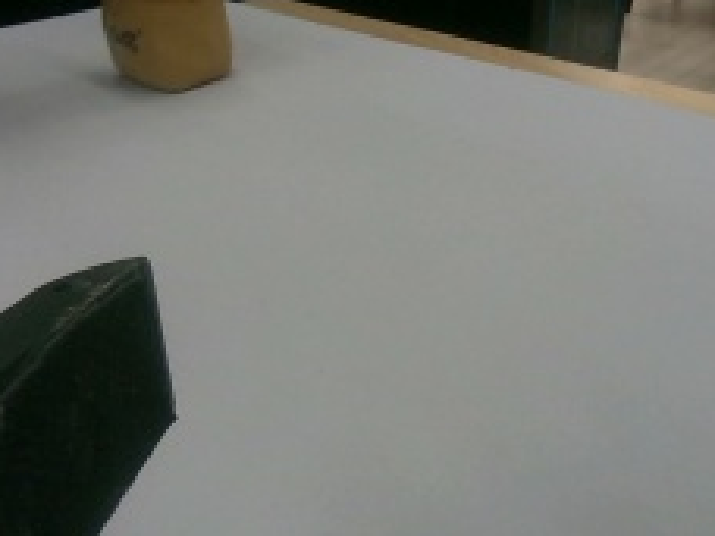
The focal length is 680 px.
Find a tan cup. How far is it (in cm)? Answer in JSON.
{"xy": [164, 7], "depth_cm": 41.8}
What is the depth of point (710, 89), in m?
2.530
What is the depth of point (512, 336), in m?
0.248
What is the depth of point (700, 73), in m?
2.687
